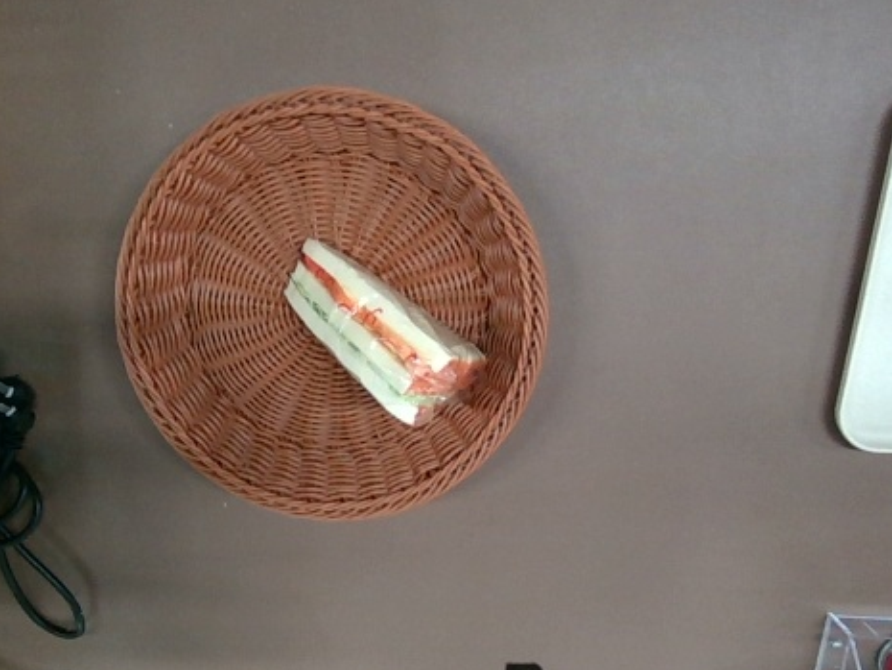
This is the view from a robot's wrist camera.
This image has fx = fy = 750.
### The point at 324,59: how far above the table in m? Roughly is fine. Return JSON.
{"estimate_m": 0.00}

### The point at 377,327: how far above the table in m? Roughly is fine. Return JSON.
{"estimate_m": 0.09}

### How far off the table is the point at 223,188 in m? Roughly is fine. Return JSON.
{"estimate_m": 0.02}

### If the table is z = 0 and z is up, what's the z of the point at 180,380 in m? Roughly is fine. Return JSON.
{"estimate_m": 0.04}

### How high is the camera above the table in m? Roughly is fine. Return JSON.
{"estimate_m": 0.55}

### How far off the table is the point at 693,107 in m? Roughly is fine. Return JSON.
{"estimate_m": 0.00}

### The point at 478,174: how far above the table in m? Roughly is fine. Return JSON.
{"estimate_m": 0.05}

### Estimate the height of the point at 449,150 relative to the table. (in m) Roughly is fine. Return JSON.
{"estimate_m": 0.05}

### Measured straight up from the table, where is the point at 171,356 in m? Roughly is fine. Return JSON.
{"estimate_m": 0.04}

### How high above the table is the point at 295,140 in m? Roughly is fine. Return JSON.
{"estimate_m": 0.02}

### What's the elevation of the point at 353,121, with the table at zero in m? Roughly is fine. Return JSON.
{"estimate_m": 0.04}

